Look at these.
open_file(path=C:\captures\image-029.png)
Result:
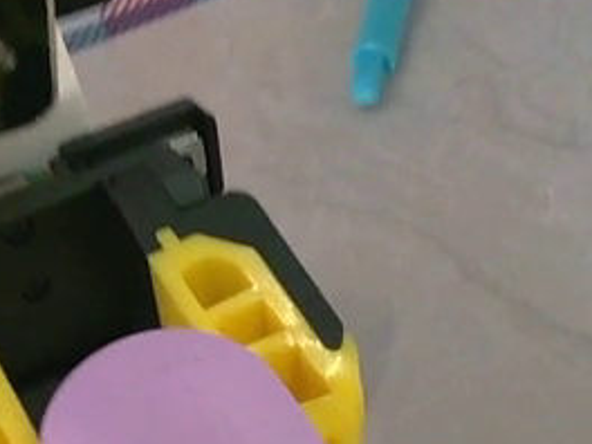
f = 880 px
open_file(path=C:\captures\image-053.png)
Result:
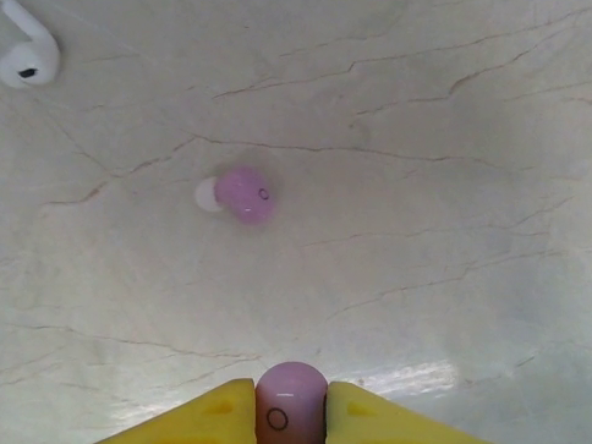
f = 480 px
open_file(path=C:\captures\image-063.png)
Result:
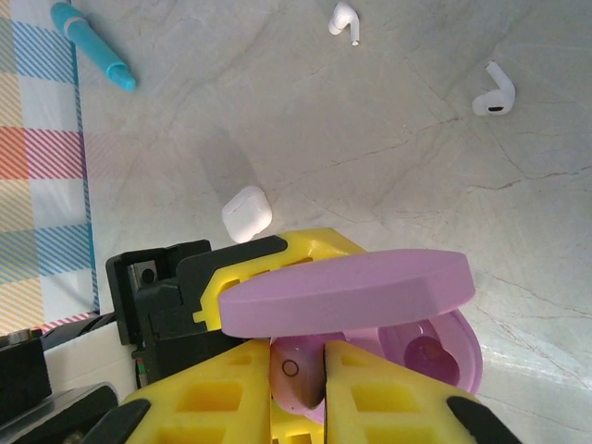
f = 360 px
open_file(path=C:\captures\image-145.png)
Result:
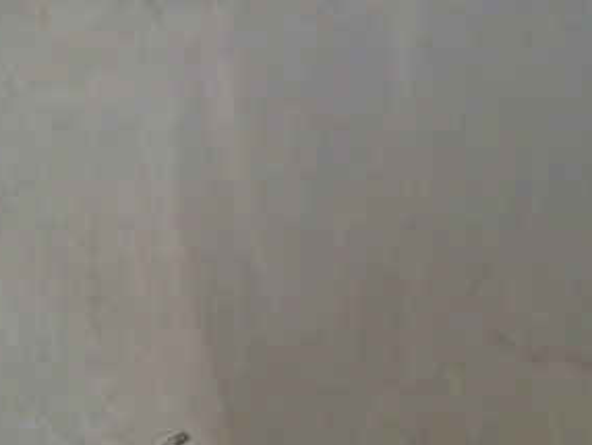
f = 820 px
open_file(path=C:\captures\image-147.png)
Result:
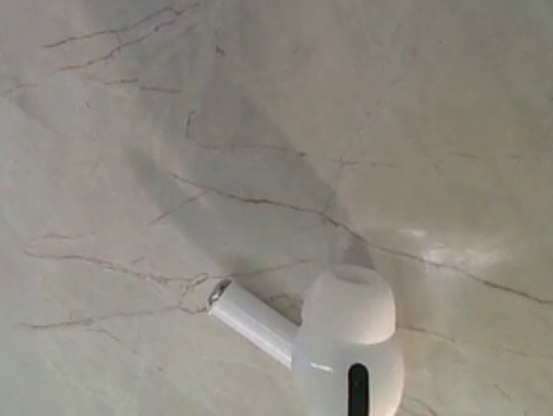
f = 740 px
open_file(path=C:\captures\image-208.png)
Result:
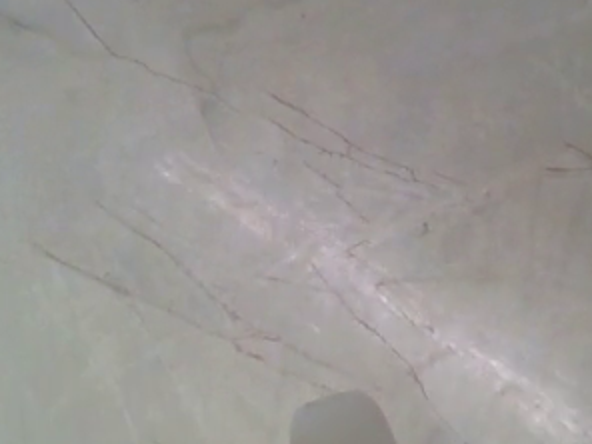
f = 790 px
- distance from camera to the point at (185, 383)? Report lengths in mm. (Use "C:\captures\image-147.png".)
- Roughly 140 millimeters from the viewpoint.
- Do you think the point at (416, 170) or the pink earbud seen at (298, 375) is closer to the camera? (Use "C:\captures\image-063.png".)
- The pink earbud seen at (298, 375), it seems.
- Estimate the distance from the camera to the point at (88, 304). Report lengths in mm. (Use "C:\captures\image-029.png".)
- It's roughly 189 millimeters from the lens.
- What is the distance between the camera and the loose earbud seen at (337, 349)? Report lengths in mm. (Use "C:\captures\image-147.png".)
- 104 millimeters from the camera.
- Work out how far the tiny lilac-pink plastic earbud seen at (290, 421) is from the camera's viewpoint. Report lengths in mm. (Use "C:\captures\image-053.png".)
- Around 83 millimeters.
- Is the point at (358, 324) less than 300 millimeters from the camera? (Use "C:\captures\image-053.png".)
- Yes
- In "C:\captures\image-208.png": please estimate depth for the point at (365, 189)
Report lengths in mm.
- That's 140 millimeters.
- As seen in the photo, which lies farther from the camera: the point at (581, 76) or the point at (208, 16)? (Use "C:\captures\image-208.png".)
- The farther one is the point at (208, 16).
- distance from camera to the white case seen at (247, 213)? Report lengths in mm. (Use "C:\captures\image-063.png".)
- Estimated at 349 millimeters.
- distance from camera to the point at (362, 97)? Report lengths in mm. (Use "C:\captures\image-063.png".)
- Estimated at 279 millimeters.
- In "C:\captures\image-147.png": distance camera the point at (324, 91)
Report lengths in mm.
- I'd say 98 millimeters.
